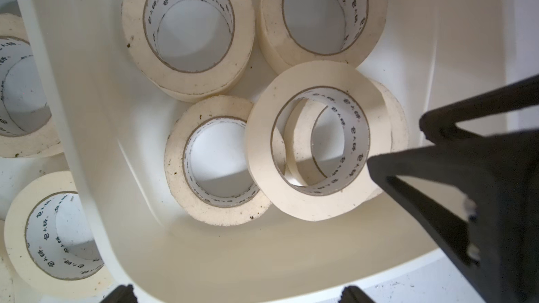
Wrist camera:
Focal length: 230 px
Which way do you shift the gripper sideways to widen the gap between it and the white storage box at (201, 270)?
right

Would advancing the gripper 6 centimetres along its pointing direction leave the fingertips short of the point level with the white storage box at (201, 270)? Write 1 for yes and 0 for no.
1

